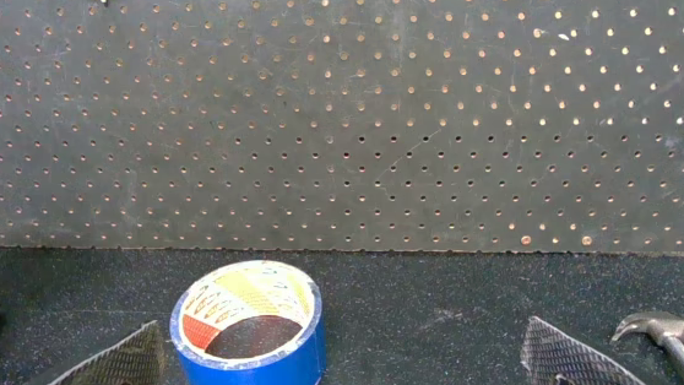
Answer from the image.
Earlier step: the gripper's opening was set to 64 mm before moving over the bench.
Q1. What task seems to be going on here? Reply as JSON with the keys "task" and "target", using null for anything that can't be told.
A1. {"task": "possibly picking up an item from the work surface", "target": null}

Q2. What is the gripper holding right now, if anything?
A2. Nothing

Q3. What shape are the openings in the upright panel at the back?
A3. Small and round

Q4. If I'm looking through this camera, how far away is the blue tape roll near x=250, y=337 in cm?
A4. 28.6 cm

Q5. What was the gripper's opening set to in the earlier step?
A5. 64 mm

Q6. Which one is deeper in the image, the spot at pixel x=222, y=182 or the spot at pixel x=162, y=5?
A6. the spot at pixel x=222, y=182

